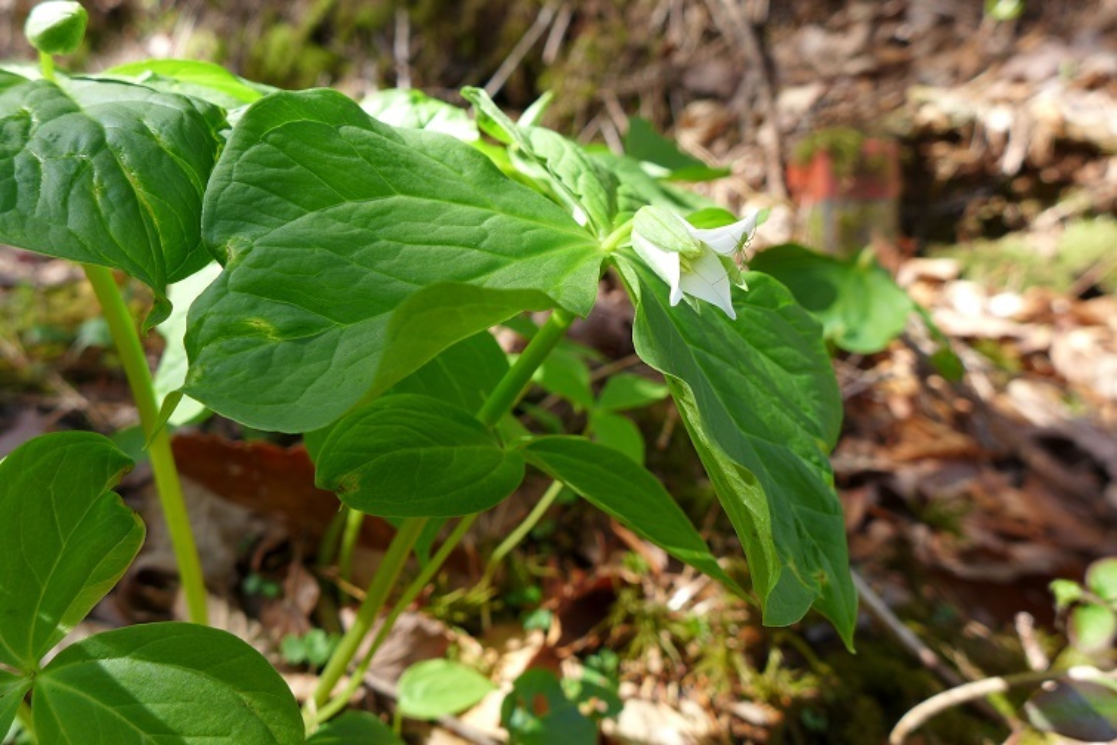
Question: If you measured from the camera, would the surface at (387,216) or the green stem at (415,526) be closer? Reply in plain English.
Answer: Looks like the surface at (387,216).

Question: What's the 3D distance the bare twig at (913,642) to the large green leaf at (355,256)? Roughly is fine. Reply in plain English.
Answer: Close to 37 centimetres.

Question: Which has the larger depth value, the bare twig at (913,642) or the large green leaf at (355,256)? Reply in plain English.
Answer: My answer is the bare twig.

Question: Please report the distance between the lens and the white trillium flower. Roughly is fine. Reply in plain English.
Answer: Maybe 31 centimetres.

